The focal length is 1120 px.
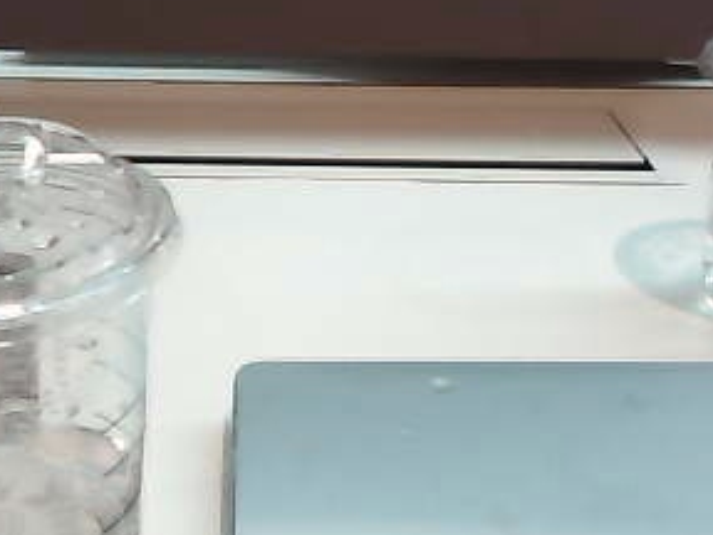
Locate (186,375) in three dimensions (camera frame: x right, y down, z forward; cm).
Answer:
(-6.5, 4.1, 42.4)

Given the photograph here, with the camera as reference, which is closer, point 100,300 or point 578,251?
point 100,300

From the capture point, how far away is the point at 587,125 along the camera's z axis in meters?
0.684

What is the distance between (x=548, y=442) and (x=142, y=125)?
37.0 cm

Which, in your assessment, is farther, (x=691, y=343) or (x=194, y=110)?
(x=194, y=110)

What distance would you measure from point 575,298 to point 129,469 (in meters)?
0.262

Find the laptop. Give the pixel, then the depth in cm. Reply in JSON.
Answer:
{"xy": [617, 499], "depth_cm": 34.3}

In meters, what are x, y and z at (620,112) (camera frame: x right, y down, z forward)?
(0.161, -0.095, 0.708)

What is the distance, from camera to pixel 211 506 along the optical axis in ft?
1.172

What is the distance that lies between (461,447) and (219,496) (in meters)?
0.080

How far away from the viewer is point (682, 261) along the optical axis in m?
0.531

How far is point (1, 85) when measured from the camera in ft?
2.288

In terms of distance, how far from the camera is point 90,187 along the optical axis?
0.271 meters

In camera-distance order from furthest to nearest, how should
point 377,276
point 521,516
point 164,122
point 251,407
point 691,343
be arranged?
point 164,122 > point 377,276 > point 691,343 > point 251,407 > point 521,516

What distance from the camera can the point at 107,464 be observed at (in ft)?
0.894

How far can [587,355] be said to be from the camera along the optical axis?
45.5 centimetres

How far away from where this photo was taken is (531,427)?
37.3 cm

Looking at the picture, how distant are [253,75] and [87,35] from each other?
0.108 metres
